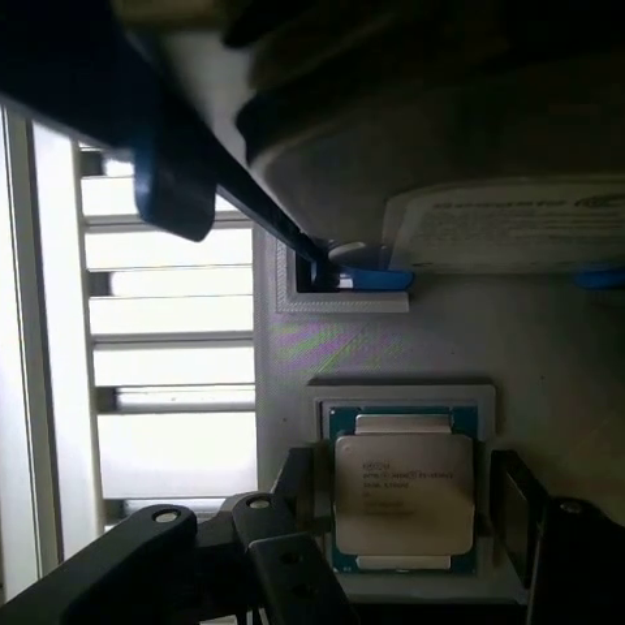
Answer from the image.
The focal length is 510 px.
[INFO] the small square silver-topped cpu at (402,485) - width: 1.6 in.
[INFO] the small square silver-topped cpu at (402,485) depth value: 6.0 in.
